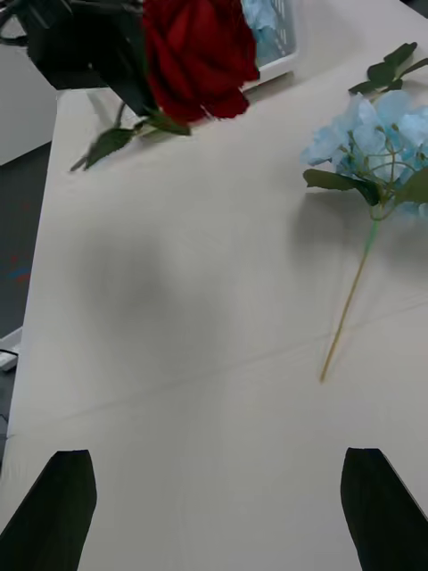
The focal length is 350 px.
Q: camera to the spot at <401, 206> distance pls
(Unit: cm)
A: 37.7 cm.
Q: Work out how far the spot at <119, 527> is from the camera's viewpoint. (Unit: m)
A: 0.323 m.
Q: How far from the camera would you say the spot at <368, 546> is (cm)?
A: 8.8 cm.
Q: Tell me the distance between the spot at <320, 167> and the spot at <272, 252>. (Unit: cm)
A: 14.2 cm.
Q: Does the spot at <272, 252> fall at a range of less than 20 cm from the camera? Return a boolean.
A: False
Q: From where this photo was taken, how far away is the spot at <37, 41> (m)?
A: 0.256 m.
